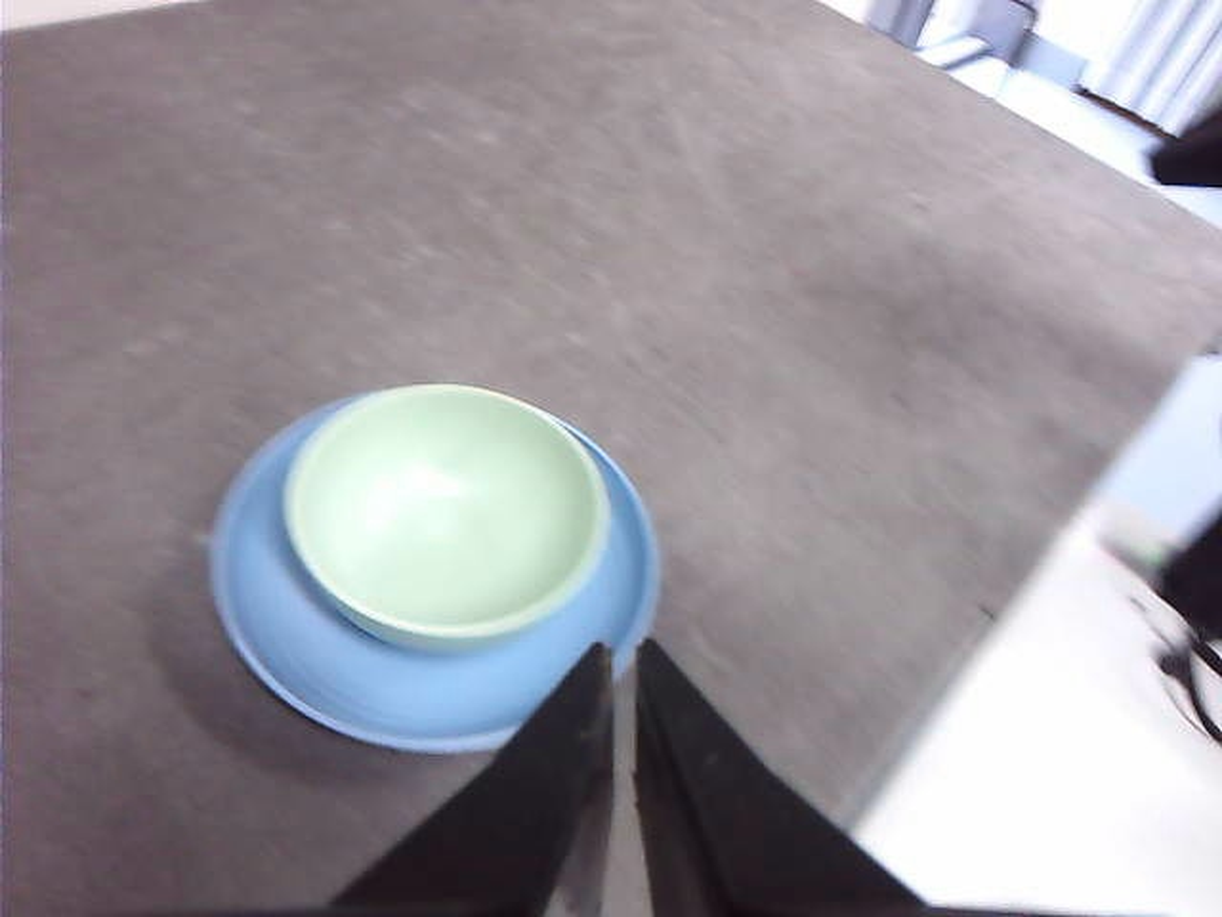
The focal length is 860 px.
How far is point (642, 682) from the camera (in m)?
0.107
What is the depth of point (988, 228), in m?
0.766
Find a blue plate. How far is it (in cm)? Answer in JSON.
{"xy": [379, 692], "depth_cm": 36.9}
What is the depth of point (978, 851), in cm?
38.9
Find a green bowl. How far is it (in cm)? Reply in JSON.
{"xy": [447, 511], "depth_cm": 42.9}
